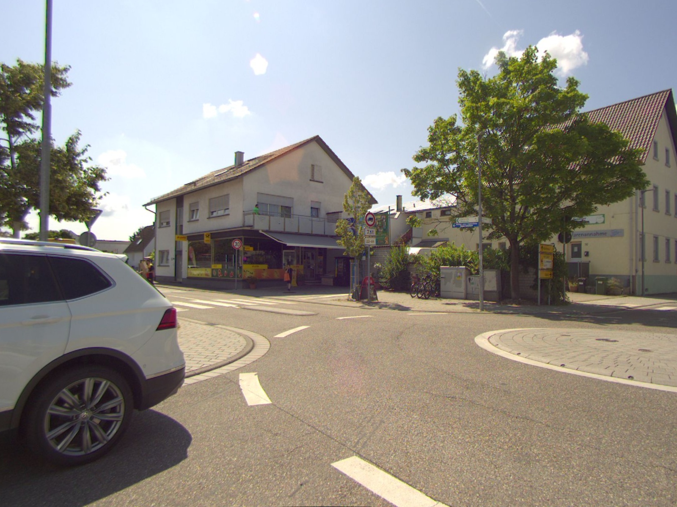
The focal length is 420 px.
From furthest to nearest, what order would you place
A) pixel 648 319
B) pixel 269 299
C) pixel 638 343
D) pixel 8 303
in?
1. pixel 269 299
2. pixel 648 319
3. pixel 638 343
4. pixel 8 303

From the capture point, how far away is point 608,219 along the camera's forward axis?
27.6m

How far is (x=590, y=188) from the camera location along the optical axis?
16.5m

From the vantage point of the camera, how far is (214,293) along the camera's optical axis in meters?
20.6

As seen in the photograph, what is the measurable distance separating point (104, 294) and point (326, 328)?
22.0 feet

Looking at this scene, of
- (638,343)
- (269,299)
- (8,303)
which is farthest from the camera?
(269,299)

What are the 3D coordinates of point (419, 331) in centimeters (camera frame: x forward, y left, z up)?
(898, -173, -162)

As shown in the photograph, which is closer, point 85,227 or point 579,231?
point 85,227

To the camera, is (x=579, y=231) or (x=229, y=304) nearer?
(x=229, y=304)

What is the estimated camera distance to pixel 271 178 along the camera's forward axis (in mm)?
27543

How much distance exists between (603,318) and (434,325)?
5770 mm

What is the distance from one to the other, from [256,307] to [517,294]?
12376 mm

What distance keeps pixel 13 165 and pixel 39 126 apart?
142cm

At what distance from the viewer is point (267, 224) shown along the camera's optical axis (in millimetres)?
25789

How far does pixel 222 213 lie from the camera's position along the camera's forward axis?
27.5 meters

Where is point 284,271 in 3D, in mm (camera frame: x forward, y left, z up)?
(24922, 3228, -1022)

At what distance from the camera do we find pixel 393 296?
19413 mm

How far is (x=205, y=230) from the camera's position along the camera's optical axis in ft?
93.5

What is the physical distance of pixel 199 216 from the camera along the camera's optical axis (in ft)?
98.6

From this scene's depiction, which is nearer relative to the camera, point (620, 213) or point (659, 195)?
point (620, 213)

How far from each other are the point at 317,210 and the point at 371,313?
1874cm

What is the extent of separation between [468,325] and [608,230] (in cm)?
2283

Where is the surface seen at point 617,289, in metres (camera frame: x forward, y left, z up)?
(26.02, -17.19, -2.12)
